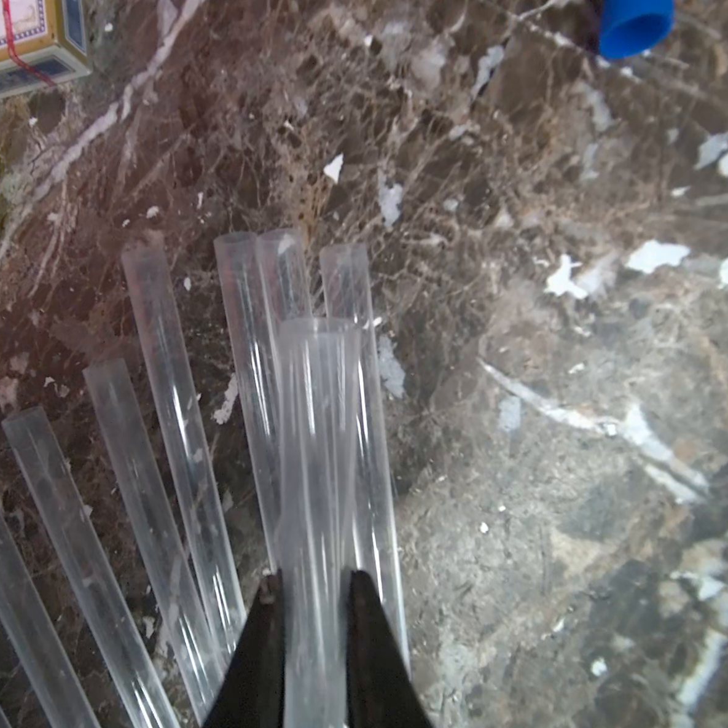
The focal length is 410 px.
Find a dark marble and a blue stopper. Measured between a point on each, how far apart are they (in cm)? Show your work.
Dark marble: pixel (601, 610), depth ~ 13.1 cm
Blue stopper: pixel (622, 44), depth ~ 11.5 cm
Gap across the image ~ 15.7 cm
Depth gap = 13.1 - 11.5 = 1.6 cm
Distance = sqrt(gap across the image**2 + depth gap**2) = sqrt(15.7**2 + 1.6**2) = 15.8 cm
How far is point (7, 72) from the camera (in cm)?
15.3
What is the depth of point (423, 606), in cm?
14.4
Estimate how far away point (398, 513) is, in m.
0.144
